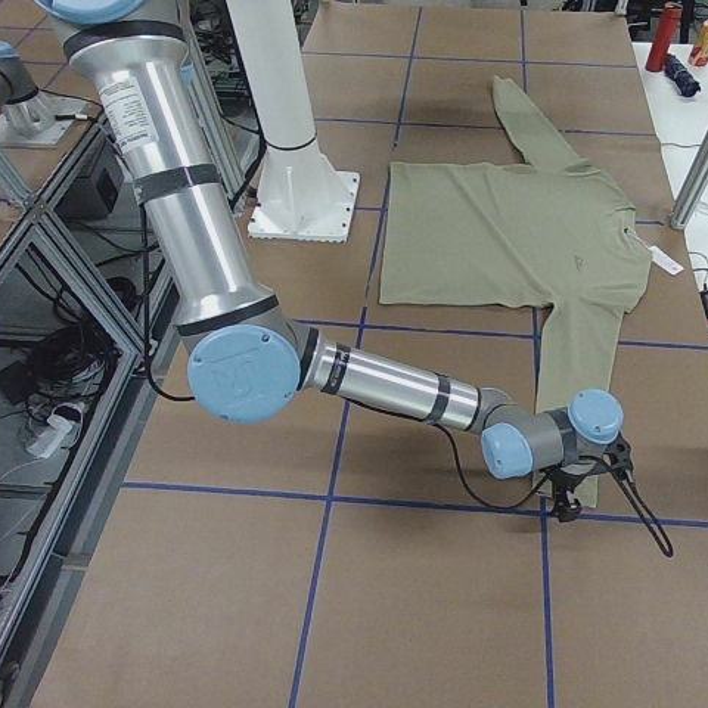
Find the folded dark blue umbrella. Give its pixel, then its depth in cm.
(674, 68), 204.4 cm
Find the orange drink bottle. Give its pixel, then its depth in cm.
(707, 39), 204.1 cm
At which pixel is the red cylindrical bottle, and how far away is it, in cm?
(665, 33), 196.4 cm
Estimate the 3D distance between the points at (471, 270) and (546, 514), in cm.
61.4
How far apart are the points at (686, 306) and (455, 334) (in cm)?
55.6
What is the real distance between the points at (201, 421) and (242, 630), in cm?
41.3
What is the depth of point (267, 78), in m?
1.13
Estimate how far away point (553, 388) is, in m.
1.16
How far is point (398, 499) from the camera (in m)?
1.02
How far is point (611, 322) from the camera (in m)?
1.26
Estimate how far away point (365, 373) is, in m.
0.80
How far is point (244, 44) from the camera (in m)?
1.08
